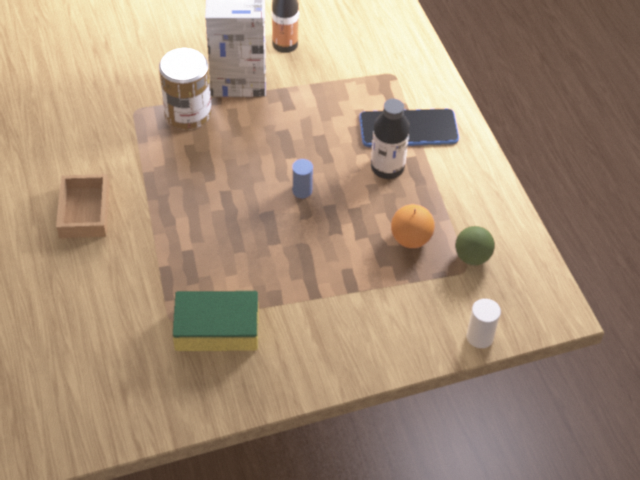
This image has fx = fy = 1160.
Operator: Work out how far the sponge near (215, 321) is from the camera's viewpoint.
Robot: 1.6 m.
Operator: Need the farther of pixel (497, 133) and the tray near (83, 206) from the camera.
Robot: Pixel (497, 133).
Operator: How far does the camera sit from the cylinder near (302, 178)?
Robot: 1.7 m.
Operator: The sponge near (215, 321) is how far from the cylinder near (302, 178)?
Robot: 0.3 m.
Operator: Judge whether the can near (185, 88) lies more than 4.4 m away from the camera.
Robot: No.
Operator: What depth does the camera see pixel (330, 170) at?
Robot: 1.8 m.
